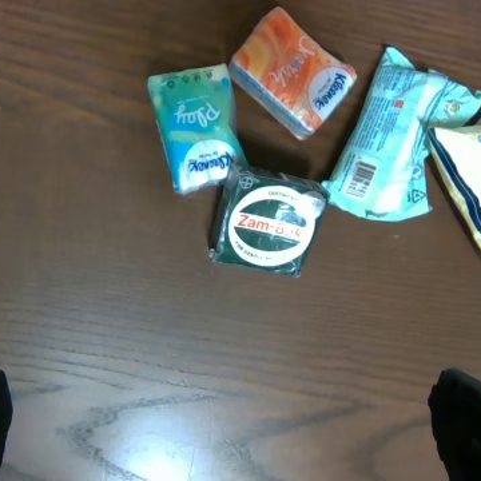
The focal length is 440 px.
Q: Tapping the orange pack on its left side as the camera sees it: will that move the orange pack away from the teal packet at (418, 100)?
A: no
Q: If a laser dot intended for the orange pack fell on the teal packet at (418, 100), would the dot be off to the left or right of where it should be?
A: right
